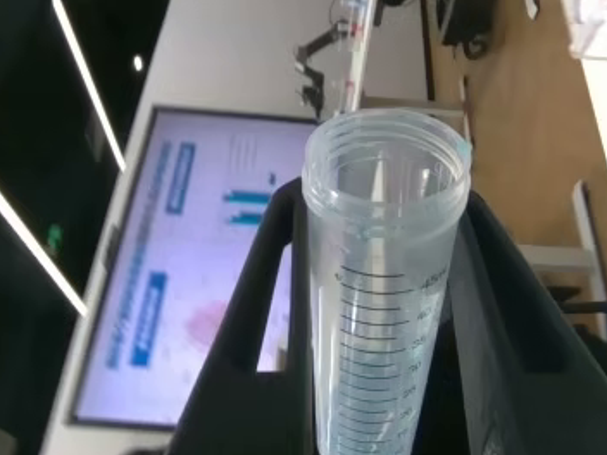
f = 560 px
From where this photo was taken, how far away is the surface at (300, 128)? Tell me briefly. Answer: Maybe 3.41 meters.
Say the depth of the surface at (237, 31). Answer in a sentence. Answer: It's about 4.18 meters away.
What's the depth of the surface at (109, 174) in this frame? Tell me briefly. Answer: Depth: 5.15 meters.
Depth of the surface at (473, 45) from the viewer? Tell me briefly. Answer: Estimated at 3.06 meters.
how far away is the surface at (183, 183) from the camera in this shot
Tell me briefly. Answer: Close to 3.22 meters.
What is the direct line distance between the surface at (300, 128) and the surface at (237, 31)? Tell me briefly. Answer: 1.25 meters or so.
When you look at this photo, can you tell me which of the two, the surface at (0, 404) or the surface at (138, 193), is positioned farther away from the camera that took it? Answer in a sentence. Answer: It would be the surface at (0, 404).
